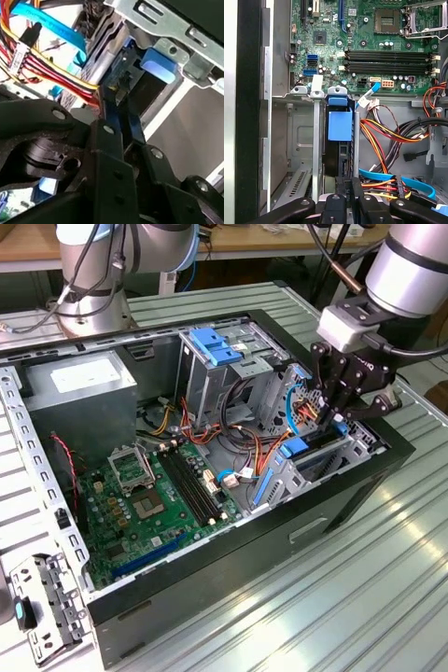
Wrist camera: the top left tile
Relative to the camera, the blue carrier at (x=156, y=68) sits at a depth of 15.1 cm.
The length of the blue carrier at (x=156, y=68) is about 1.7 cm.
